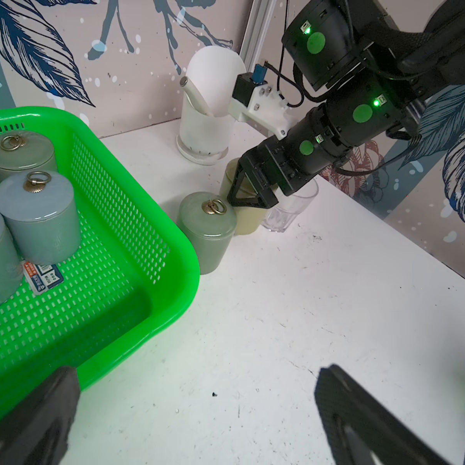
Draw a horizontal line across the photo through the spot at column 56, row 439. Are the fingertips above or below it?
In the photo, the fingertips are above the spot at column 56, row 439.
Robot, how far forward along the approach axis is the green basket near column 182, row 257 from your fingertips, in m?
0.173 metres.
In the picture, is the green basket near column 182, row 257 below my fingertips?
No.
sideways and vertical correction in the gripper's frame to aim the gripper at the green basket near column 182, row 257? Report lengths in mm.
Move the gripper 18 millimetres left and 65 millimetres down.
